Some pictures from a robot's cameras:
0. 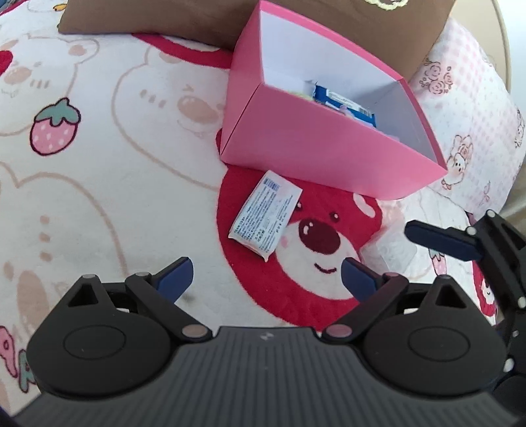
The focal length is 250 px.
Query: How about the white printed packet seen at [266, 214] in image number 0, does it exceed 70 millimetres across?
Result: No
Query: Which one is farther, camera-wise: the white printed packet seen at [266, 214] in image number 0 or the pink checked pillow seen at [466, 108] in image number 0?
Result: The pink checked pillow
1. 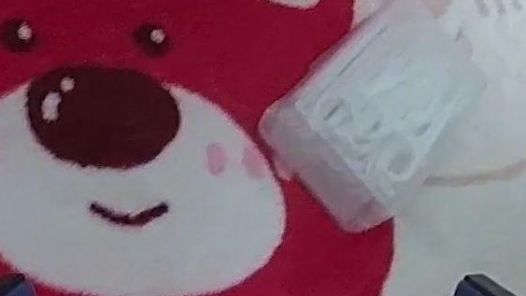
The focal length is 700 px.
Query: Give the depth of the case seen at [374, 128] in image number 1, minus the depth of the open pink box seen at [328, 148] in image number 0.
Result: 34 millimetres
